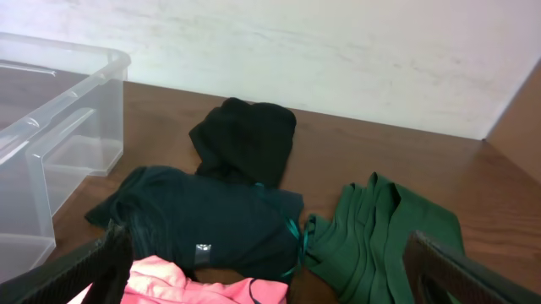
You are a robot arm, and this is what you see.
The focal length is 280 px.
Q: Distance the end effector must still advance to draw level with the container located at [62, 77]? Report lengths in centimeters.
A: Looks like 27.3 cm.
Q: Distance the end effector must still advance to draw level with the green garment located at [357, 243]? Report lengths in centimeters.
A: Looks like 12.4 cm.
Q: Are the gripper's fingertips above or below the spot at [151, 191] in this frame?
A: The gripper's fingertips appear below the spot at [151, 191] in the frame.
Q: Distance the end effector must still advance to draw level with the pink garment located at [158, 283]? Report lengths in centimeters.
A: Looks like 7.6 cm.
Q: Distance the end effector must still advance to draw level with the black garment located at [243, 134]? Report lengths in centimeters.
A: Looks like 26.6 cm.
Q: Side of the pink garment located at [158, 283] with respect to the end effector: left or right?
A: Left, judging by the image.
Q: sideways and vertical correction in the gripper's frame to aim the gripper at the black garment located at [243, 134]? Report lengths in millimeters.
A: Move 35 mm left and 60 mm down.
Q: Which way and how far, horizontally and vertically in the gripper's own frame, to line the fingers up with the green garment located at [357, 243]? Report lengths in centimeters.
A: Shift 8.3 cm right and 11.2 cm down.
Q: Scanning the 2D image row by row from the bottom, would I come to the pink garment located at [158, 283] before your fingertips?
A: Yes.
